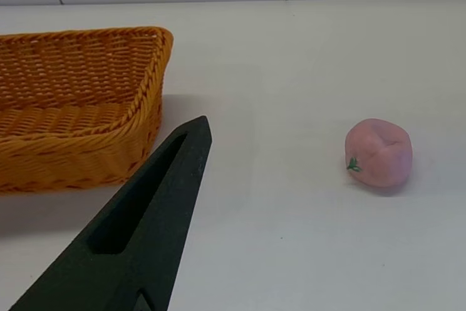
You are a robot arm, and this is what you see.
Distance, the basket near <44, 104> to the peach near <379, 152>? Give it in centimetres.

Around 40.0 cm.

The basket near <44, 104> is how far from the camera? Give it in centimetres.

Maybe 47.6 cm.

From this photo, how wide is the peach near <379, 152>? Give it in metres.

I'd put it at 0.060 m.

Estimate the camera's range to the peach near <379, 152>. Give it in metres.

Roughly 0.353 m from the viewpoint.

